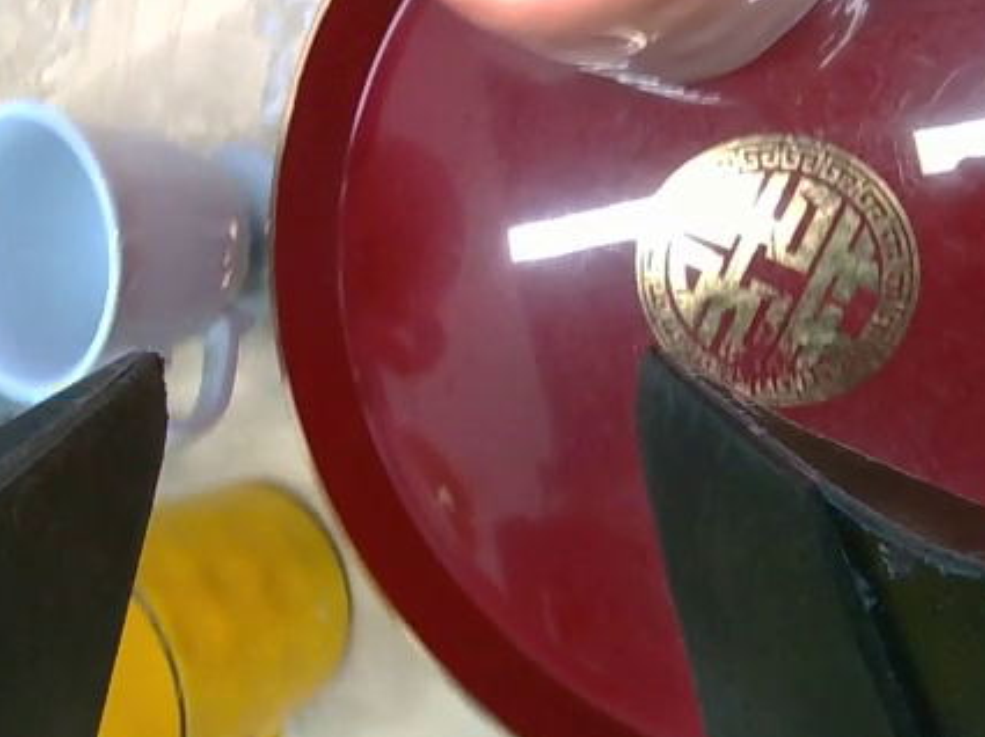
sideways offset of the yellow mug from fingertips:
Left 0.050 metres
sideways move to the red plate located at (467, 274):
Right 0.020 metres
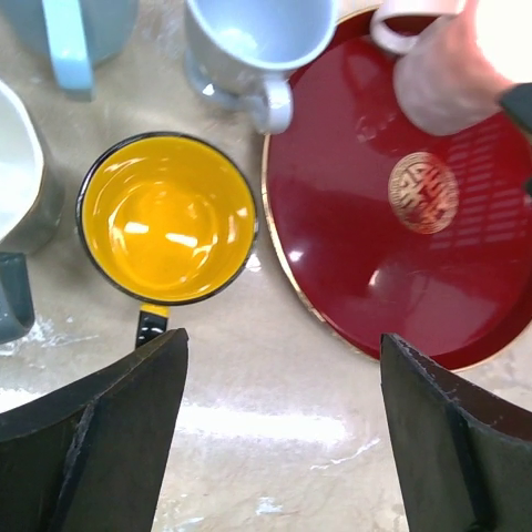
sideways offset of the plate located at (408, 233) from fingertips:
Right 0.096 metres
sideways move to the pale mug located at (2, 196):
Left 0.175 metres
